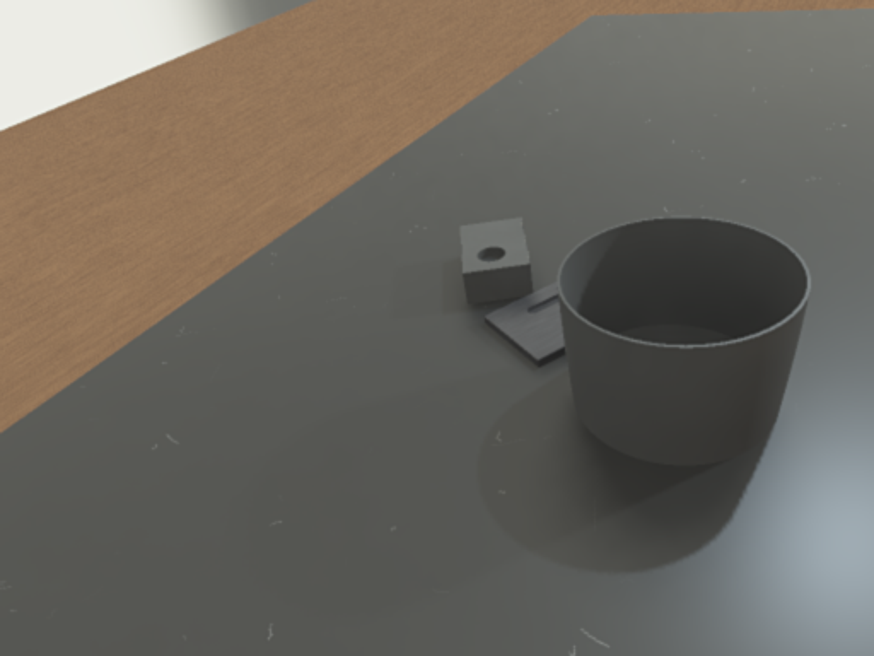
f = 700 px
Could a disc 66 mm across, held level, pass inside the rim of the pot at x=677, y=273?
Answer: yes
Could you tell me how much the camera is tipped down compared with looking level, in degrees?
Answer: 35°
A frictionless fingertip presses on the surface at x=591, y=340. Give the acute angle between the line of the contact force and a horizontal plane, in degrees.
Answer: 2°
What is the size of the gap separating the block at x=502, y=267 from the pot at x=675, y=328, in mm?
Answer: 94 mm
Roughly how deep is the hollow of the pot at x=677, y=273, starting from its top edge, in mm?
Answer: 89 mm
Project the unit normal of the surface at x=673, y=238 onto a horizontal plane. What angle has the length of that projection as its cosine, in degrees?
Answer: 2°
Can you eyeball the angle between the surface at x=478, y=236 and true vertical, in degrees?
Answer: 90°
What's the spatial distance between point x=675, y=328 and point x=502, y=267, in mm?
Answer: 150 mm
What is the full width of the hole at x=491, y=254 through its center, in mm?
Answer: 25 mm
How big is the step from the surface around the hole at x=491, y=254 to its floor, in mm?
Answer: 9 mm
